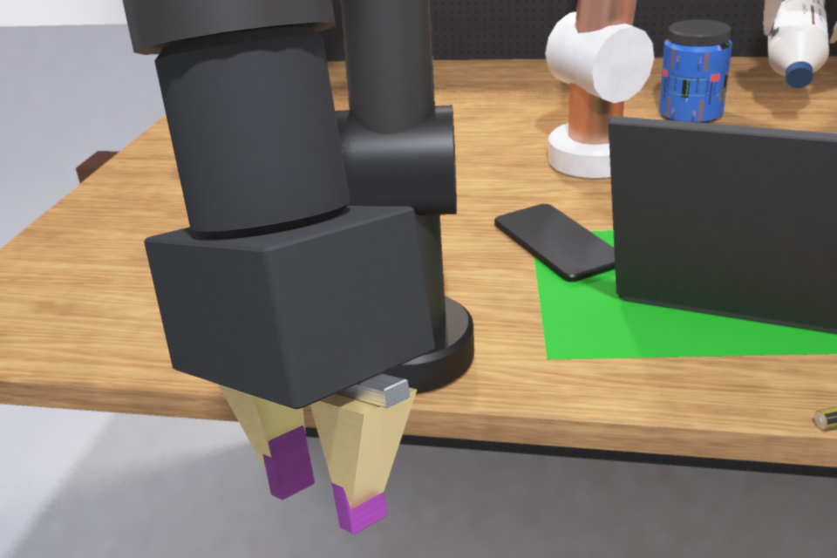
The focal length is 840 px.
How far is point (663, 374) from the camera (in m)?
0.658
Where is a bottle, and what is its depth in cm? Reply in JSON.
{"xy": [799, 41], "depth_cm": 100.9}
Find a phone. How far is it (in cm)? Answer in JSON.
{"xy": [558, 241], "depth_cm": 83.3}
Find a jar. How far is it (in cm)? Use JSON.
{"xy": [695, 71], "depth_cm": 105.6}
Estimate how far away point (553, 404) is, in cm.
63.5
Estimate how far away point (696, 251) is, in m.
0.665
